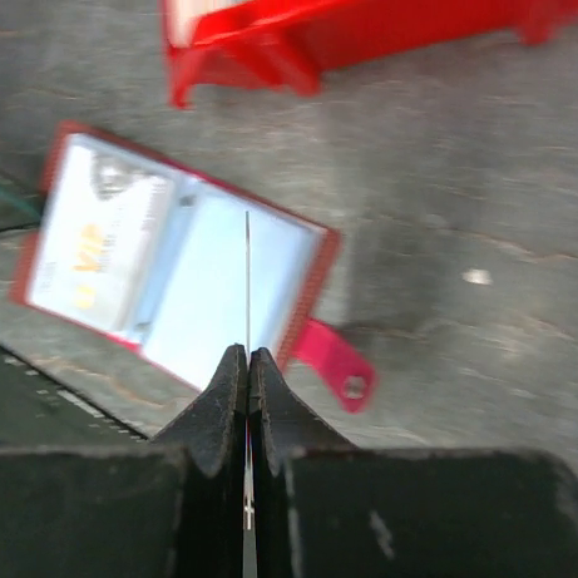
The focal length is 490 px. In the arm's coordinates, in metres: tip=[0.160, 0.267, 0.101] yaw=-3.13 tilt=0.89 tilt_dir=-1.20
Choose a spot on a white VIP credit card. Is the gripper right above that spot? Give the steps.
White VIP credit card: pixel (110, 198)
Spot straight below the gripper: (324, 325)
Error right in the image ≈ -0.108 m
Error up in the image ≈ 0.062 m
Image right, in the arm's axes = (cos(yaw), sin(yaw)) = (cos(-3.13), sin(-3.13)) = (-1.000, -0.012)
Image up, in the arm's axes = (-sin(yaw), cos(yaw)) = (0.012, -1.000)
Move = error right × image right + error up × image up = -0.108 × (-1.000, -0.012) + 0.062 × (0.012, -1.000) = (0.109, -0.061) m
New position = tip + move = (0.160, 0.267) + (0.109, -0.061) = (0.269, 0.206) m
Length of the move = √(0.109² + (-0.061)²) = 0.125 m
Lined up (within 0.02 m)? 0.125 ≥ 0.02, so no
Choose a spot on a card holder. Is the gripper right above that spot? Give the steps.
Card holder: pixel (136, 258)
Spot straight below the gripper: (324, 325)
Error right in the image ≈ -0.098 m
Error up in the image ≈ 0.032 m
Image right, in the arm's axes = (cos(yaw), sin(yaw)) = (cos(-3.13), sin(-3.13)) = (-1.000, -0.012)
Image up, in the arm's axes = (-sin(yaw), cos(yaw)) = (0.012, -1.000)
Move = error right × image right + error up × image up = -0.098 × (-1.000, -0.012) + 0.032 × (0.012, -1.000) = (0.098, -0.031) m
New position = tip + move = (0.160, 0.267) + (0.098, -0.031) = (0.258, 0.236) m
Length of the move = √(0.098² + (-0.031)²) = 0.103 m
Lined up (within 0.02 m)? 0.103 ≥ 0.02, so no
